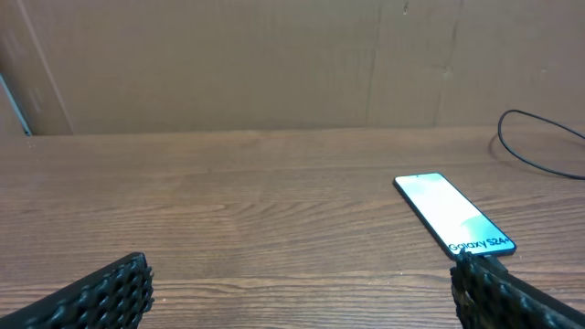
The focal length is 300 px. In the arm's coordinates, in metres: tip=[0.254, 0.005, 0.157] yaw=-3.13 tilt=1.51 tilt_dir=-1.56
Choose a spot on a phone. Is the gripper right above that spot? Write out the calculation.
Phone: at (462, 228)
Where the gripper would land: below the image
Offset right in the image ≈ 0.196 m
Offset up in the image ≈ 0.195 m
Image right, in the arm's axes = (cos(yaw), sin(yaw)) = (cos(-3.13), sin(-3.13)) = (-1.000, -0.012)
Image up, in the arm's axes = (-sin(yaw), cos(yaw)) = (0.012, -1.000)
Move = offset right × image right + offset up × image up = 0.196 × (-1.000, -0.012) + 0.195 × (0.012, -1.000) = (-0.194, -0.197) m
New position = tip + move = (0.254, 0.005) + (-0.194, -0.197) = (0.060, -0.192) m
Distance to move = √((-0.194)² + (-0.197)²) = 0.276 m
Lined up (within 0.02 m)? 0.276 ≥ 0.02, so no
